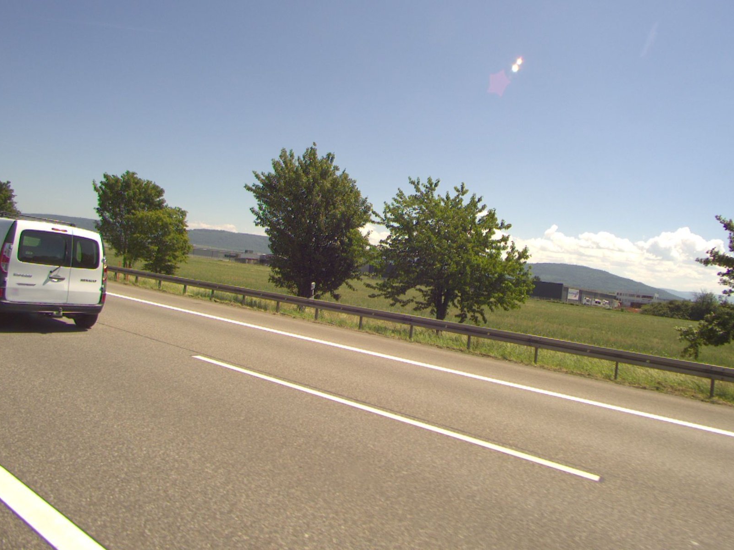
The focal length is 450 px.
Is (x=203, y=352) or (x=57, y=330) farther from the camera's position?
(x=57, y=330)

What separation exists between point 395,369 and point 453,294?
11.1 metres

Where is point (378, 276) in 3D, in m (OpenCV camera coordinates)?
(0.58, 0.06, 22.30)

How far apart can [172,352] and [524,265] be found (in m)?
13.8

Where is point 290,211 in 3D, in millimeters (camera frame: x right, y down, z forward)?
(-3681, -2930, 22308)

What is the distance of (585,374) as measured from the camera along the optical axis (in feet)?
36.6

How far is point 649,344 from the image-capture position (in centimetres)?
3394

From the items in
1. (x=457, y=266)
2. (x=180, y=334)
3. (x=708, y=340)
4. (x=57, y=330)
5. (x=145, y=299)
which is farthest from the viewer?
(x=457, y=266)

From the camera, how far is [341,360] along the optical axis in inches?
356

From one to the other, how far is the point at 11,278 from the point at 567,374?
1118cm

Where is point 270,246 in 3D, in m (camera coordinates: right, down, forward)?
(-4.82, -1.39, 23.22)

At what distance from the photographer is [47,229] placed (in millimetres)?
6887

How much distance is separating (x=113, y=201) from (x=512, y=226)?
28186 millimetres

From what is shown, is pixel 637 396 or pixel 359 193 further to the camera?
pixel 359 193

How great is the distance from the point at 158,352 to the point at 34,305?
5.77 ft

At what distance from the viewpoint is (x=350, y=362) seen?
8.79 m

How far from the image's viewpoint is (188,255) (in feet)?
114

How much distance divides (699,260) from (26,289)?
1658cm

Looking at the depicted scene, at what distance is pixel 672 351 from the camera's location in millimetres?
29685

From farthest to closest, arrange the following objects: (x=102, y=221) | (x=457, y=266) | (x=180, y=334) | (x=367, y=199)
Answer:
1. (x=102, y=221)
2. (x=367, y=199)
3. (x=457, y=266)
4. (x=180, y=334)

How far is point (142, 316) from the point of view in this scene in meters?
12.0

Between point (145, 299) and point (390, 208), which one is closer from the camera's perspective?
point (145, 299)

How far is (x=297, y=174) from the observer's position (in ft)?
74.3
